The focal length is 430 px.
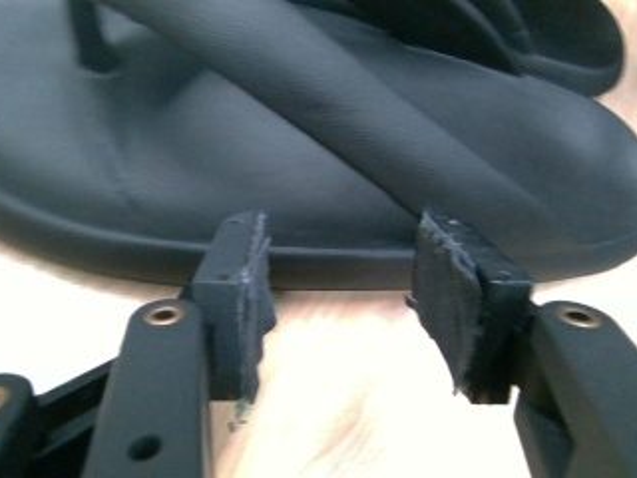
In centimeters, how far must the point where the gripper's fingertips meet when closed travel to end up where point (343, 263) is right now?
2.2

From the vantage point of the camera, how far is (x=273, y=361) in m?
0.135

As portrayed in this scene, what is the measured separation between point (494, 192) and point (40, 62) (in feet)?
0.468

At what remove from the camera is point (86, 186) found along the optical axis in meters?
0.121

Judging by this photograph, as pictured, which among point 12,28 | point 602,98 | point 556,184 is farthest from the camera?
point 602,98

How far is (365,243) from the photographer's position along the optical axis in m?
0.131

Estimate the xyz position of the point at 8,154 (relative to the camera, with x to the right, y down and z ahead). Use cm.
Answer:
(-8.8, -2.4, 11.8)

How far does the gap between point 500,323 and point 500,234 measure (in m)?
0.057

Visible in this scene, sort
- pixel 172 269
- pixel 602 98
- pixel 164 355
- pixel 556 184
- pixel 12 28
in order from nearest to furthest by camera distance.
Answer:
pixel 164 355
pixel 172 269
pixel 12 28
pixel 556 184
pixel 602 98

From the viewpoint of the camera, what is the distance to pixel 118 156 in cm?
12.7

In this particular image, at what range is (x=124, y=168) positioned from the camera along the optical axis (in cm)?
12.6

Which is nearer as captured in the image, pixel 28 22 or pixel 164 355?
pixel 164 355

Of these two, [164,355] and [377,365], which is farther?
[377,365]

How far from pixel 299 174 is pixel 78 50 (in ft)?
0.265

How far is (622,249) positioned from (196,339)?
188 millimetres

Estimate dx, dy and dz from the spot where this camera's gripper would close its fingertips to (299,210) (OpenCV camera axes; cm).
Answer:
(-1.0, -1.6, 2.0)

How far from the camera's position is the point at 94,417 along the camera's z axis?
0.215ft

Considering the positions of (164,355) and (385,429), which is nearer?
(164,355)

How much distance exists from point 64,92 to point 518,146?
16.8 cm

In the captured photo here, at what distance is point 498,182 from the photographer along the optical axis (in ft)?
0.381

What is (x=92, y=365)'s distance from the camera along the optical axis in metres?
0.118

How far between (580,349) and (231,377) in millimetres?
56

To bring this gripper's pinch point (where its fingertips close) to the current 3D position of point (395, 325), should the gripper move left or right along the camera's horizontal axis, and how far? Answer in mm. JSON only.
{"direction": "right", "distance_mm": 22}

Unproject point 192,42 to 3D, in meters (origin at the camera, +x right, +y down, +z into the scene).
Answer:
(-0.030, -0.047, 0.101)

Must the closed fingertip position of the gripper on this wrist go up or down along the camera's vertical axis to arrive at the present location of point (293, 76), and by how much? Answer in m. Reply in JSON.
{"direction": "up", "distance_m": 0.047}

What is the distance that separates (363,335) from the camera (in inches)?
5.81

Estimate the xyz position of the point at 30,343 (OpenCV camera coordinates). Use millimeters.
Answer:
(-80, 29, 115)
